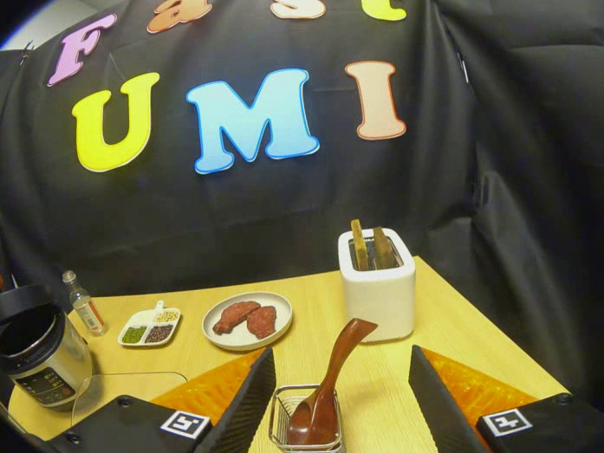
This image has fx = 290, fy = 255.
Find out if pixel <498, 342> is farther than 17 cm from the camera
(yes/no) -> Yes.
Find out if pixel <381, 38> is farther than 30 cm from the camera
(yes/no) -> Yes.
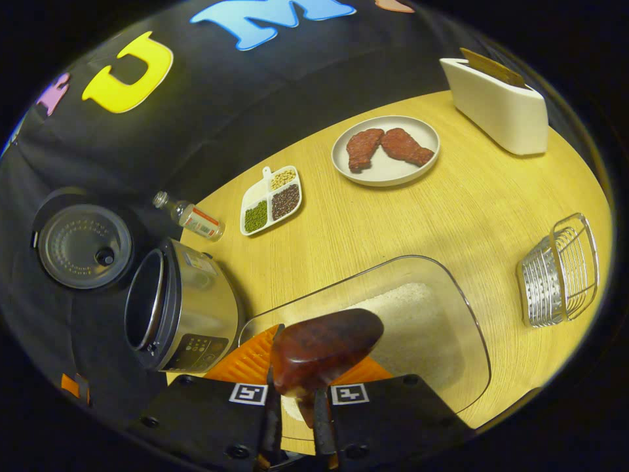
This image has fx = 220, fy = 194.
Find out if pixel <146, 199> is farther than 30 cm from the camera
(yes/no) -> Yes.
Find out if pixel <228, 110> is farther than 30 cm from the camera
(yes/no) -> Yes.
